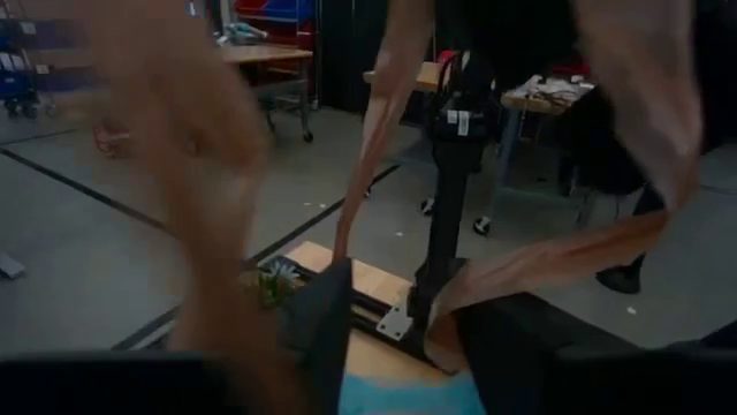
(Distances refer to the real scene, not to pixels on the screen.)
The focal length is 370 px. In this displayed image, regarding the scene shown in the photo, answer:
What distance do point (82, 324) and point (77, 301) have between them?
19.4 cm

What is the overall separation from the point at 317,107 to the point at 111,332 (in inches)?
162.34

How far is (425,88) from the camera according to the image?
2.44 m

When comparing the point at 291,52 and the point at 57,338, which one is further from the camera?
the point at 291,52

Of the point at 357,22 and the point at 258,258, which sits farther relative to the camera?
the point at 357,22

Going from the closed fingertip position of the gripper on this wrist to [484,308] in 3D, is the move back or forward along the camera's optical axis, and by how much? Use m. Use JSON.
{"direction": "back", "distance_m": 0.023}

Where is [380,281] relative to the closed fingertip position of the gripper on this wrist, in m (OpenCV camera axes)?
(0.011, 0.135, 0.699)

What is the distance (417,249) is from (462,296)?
2.39 metres

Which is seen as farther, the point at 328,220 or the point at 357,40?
the point at 357,40

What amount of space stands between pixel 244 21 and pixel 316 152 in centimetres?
226.4

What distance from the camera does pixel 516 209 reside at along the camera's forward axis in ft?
9.79

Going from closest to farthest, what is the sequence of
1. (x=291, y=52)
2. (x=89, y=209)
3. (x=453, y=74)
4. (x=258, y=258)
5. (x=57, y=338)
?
(x=453, y=74)
(x=57, y=338)
(x=258, y=258)
(x=89, y=209)
(x=291, y=52)

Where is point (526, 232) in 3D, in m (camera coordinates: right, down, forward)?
(1.127, 0.156, 2.687)

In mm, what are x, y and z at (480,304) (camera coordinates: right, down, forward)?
(26, 22, 88)

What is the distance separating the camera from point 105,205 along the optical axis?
8.997 feet

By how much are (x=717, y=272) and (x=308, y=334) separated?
3.31 m

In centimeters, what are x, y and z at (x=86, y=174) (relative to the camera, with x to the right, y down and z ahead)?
(-243.8, -30.9, 316.7)

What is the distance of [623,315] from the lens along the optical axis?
202.8 centimetres

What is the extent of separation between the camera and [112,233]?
8.024 feet

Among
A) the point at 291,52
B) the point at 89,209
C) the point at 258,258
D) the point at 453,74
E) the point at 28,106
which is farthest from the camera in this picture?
the point at 28,106

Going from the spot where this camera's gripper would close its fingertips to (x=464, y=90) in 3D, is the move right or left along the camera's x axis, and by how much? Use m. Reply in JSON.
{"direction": "right", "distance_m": 0.116}

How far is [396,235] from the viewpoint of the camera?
2.59 meters

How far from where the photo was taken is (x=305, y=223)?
2665 mm

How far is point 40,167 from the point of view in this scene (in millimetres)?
3233

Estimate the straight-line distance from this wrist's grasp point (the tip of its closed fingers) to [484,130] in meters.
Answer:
0.45

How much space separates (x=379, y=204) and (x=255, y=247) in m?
1.03

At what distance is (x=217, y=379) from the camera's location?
0.04 m
